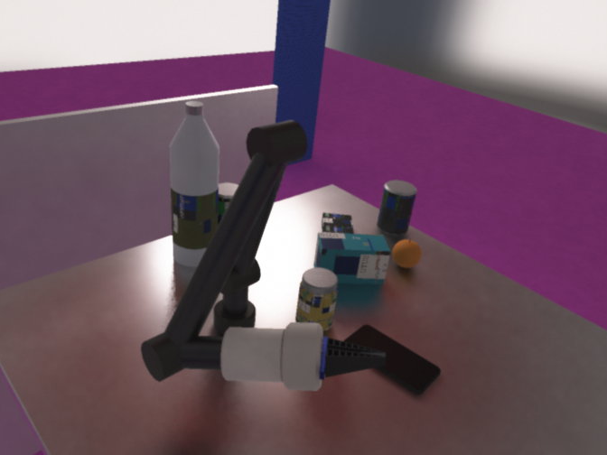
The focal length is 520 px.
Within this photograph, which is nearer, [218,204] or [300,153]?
[300,153]

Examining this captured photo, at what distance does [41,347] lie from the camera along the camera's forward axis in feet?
2.584

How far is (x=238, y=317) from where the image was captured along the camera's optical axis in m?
0.841

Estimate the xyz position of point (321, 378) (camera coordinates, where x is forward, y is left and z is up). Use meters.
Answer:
(0.593, -0.020, -0.174)

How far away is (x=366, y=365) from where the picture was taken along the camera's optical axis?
2.043ft

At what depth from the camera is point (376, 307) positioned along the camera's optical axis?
0.958 m

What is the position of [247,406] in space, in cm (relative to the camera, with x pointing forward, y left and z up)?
(73.1, 7.9, -25.3)

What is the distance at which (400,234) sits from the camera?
47.04 inches

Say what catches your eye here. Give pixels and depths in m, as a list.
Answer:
- box [353, 256]: 0.981 m
- bottle [193, 186]: 0.923 m
- can [396, 208]: 1.158 m
- phone [397, 359]: 0.832 m

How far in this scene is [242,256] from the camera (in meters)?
0.771

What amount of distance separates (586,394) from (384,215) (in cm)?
53.5

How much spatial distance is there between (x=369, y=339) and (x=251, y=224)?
338 millimetres

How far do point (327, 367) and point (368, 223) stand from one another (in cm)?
65.7

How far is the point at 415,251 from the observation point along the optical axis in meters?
1.054

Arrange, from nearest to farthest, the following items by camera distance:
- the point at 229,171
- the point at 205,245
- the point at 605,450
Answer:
the point at 605,450 < the point at 205,245 < the point at 229,171

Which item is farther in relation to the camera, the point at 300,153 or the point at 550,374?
the point at 550,374

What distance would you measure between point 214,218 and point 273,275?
160 millimetres

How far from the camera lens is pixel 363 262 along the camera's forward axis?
3.247 feet
